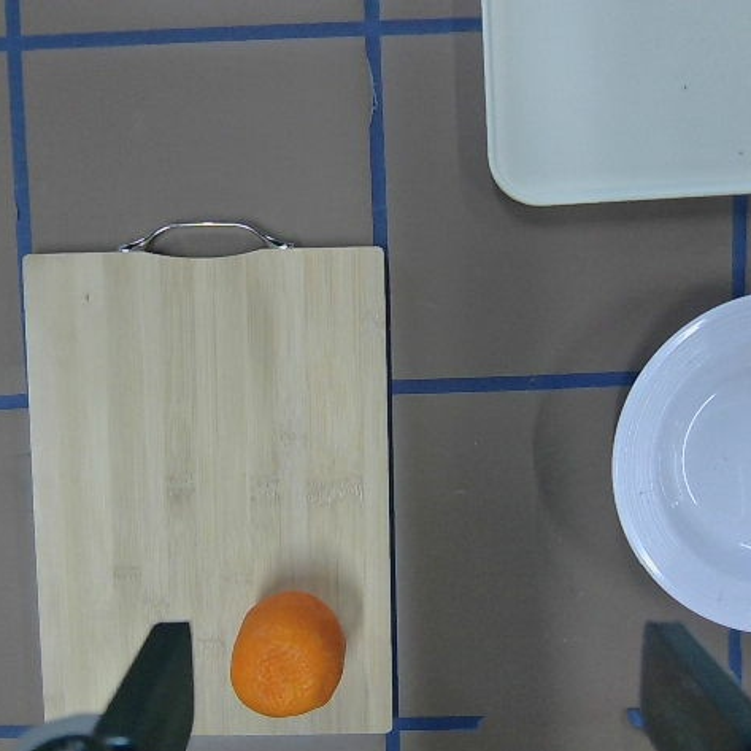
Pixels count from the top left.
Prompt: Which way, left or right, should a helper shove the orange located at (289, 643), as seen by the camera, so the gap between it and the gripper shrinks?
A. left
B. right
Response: B

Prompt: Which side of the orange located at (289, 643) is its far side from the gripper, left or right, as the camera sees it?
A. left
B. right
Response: A

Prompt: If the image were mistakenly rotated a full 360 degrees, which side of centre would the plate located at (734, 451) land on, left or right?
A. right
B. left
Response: A

